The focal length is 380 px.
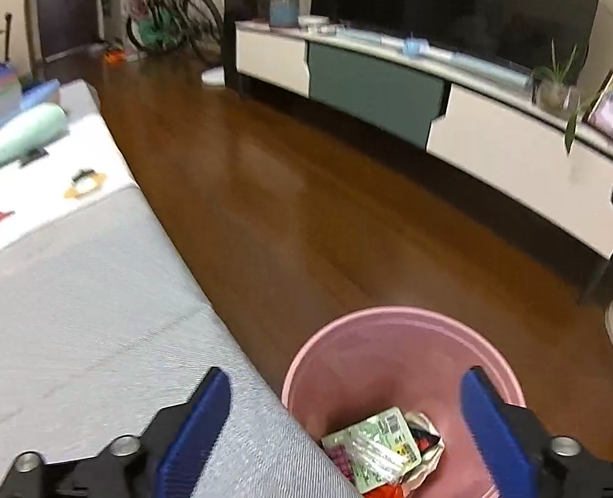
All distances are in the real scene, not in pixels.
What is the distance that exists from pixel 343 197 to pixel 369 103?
0.327 m

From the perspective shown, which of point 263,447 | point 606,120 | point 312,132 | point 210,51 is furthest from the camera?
point 210,51

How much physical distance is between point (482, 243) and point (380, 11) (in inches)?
34.32

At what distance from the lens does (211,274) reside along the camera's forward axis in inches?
33.86

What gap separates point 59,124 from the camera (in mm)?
477

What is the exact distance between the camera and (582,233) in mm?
713

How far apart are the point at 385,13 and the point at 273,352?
44.80 inches

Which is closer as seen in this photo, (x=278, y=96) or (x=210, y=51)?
(x=278, y=96)

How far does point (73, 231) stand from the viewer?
0.302m

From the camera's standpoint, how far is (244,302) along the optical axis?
2.615ft

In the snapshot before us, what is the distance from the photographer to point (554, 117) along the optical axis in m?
0.683

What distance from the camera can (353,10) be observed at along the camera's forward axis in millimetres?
1202

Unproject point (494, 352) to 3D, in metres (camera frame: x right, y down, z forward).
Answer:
(0.205, 0.113, 0.364)

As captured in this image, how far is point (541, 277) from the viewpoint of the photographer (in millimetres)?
869

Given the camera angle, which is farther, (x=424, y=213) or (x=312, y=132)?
(x=312, y=132)

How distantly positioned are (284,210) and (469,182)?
0.597 meters

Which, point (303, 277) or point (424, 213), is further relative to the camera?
point (424, 213)

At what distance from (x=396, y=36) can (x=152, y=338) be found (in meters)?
1.248

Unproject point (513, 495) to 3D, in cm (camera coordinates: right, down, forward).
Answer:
(4.4, 5.4, 6.0)

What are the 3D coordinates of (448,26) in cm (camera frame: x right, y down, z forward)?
(40.5, -68.3, 92.8)

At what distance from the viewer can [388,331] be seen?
42.4 centimetres

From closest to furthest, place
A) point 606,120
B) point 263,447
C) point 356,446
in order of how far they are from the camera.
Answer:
point 263,447
point 356,446
point 606,120

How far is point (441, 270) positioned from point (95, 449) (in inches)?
33.60
